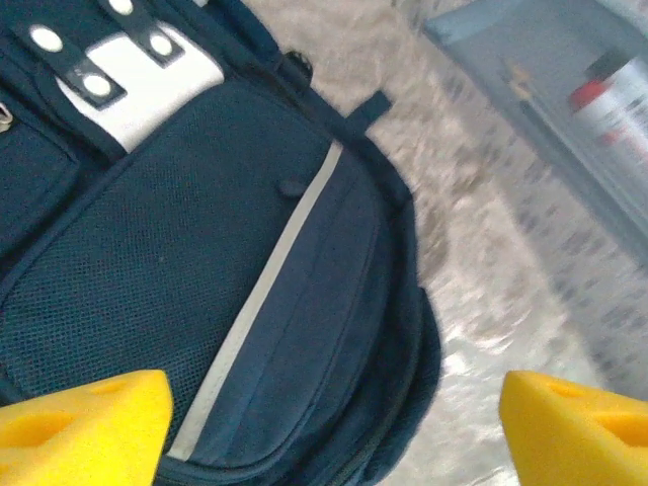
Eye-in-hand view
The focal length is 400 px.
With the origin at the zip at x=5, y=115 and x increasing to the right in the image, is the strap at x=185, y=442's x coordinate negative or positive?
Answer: Positive
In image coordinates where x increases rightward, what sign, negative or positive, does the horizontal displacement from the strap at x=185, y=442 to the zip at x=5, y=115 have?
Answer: Negative
